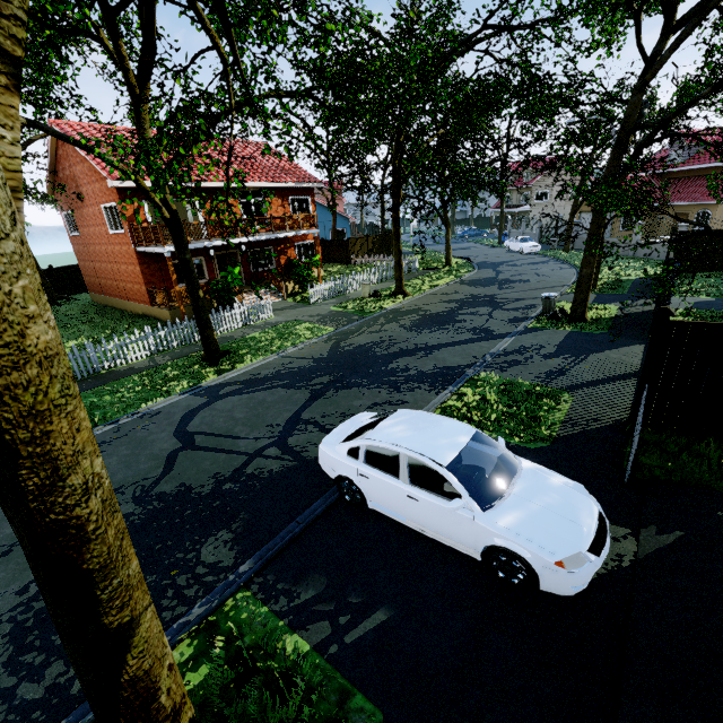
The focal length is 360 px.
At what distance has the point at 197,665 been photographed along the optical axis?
4359 millimetres

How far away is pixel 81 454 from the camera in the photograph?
1.83 metres

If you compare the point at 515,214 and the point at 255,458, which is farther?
the point at 515,214

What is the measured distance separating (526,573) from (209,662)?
405cm

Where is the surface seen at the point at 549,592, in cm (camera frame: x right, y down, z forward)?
(248, 304, 476)

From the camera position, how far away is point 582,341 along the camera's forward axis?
12.8 m

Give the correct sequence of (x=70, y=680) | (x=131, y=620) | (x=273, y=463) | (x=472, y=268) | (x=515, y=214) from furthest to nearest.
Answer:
1. (x=515, y=214)
2. (x=472, y=268)
3. (x=273, y=463)
4. (x=70, y=680)
5. (x=131, y=620)

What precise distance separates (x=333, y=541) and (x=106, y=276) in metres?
23.2

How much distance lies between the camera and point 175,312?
18.2 m

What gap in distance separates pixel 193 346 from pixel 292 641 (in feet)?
43.0

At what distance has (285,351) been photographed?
1431 centimetres

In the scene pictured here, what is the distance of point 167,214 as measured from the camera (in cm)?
1150

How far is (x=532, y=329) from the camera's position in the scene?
14.7 m

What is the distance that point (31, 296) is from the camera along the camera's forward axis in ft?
5.24

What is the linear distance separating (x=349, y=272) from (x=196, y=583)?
1029 inches

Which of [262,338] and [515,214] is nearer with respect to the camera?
[262,338]

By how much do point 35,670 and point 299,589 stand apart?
10.7 feet

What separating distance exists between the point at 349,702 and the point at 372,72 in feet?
50.6

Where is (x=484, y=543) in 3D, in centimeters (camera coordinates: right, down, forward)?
(164, 244, 483)

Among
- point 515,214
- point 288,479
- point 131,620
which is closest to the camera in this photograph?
point 131,620

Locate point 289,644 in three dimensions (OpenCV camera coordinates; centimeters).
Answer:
(-87, 342, 438)

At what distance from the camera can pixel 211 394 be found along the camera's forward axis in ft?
36.6

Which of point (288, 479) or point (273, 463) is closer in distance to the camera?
point (288, 479)
